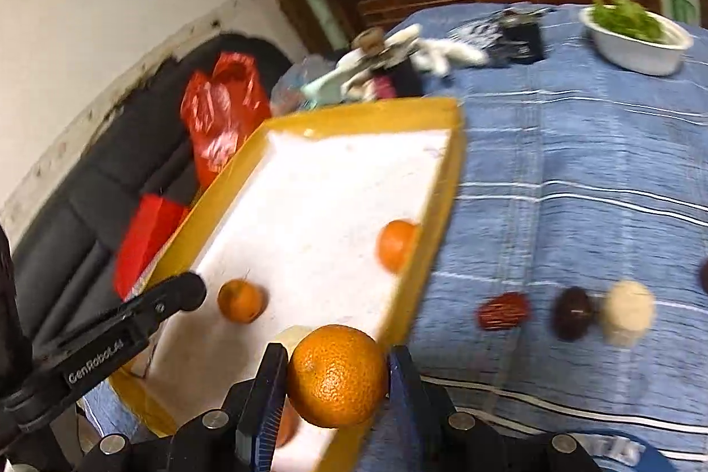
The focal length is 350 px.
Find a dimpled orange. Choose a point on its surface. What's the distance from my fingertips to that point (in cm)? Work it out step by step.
Where the fingertips would meet: pixel (336, 359), depth ≈ 12.9 cm
Dimpled orange: pixel (338, 376), depth ≈ 10.5 cm
Forward = object depth − fingertip depth = 10.5 − 12.9 = -2.4 cm
Right of the fingertips ≈ 0.0 cm
Down from the fingertips ≈ -0.1 cm
Straight-line distance = √(forward² + right² + down²) = √((-2.4)² + 0.0² + (-0.1)²) = 2.4 cm
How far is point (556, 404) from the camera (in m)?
0.14
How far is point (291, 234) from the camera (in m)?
0.30
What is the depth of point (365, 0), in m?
1.04
